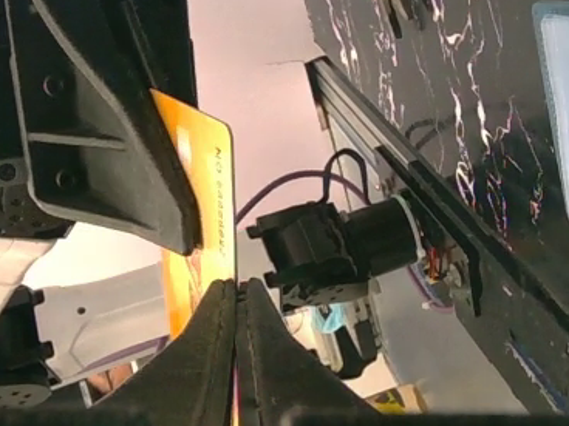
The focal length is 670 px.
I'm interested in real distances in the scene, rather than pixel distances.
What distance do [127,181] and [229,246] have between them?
0.050 meters

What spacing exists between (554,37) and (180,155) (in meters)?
0.175

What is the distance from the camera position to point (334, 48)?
70.5 cm

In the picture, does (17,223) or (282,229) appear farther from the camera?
(282,229)

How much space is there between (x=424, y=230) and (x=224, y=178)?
47.0 centimetres

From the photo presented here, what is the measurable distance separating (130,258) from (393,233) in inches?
16.46

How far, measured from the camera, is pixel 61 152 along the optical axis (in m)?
0.205

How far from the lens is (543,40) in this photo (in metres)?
0.277

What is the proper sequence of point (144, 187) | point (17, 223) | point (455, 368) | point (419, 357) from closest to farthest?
point (144, 187) < point (17, 223) < point (455, 368) < point (419, 357)

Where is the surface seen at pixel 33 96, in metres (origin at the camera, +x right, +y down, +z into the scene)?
(-0.076, -0.035, 0.197)

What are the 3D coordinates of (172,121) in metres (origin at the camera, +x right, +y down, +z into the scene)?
(-0.027, -0.022, 0.161)

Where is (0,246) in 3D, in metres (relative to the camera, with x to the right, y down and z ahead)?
(-0.155, 0.018, 0.358)

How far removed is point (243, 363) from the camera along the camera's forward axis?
0.308ft

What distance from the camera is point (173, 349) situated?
97 mm

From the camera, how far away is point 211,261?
0.156 meters

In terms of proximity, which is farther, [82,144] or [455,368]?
[455,368]

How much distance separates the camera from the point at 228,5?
76.7cm

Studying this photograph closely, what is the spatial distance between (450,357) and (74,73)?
0.582m

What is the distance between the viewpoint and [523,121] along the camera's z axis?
0.351 m

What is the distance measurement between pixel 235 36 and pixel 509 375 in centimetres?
48.5

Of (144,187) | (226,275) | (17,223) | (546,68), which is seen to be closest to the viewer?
(226,275)

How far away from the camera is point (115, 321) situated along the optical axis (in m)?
0.522

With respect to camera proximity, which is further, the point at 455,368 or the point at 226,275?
the point at 455,368
